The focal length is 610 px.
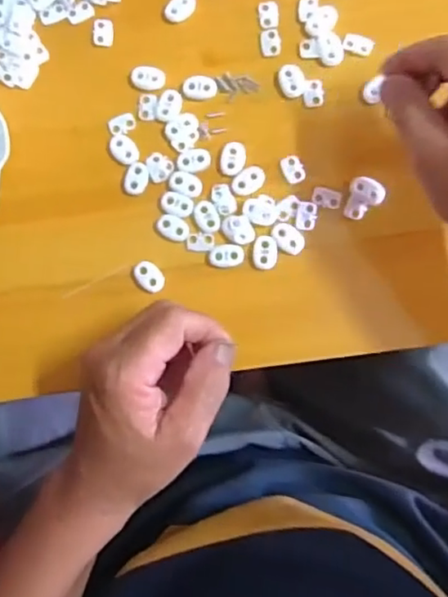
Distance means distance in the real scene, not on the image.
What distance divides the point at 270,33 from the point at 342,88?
0.063 metres

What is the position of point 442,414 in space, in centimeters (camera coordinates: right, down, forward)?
(15.9, 8.5, 47.6)

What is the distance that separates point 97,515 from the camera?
342 mm

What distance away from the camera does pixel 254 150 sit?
413mm

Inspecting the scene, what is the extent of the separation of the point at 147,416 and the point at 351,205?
0.198 meters

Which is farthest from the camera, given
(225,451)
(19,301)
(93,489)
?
(225,451)

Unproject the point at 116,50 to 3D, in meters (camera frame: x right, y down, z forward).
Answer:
(-0.076, -0.175, 0.415)

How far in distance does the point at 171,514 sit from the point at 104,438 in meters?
0.114

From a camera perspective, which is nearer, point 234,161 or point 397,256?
point 234,161

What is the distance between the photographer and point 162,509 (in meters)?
0.416

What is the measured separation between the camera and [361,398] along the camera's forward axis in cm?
48.4

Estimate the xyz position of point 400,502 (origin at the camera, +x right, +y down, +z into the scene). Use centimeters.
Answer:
(11.6, 13.6, 42.9)

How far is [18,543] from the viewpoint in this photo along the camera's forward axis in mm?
353

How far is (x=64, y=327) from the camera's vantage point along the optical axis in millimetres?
401

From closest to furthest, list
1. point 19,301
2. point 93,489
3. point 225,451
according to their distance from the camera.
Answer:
point 93,489 < point 19,301 < point 225,451

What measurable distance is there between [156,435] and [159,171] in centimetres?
18.1

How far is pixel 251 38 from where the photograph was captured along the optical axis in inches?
16.43

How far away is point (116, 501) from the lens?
1.110 feet

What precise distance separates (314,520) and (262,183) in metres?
0.214

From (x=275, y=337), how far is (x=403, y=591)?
0.513 ft

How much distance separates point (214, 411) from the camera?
33.8 centimetres

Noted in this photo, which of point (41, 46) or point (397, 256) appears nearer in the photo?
point (41, 46)
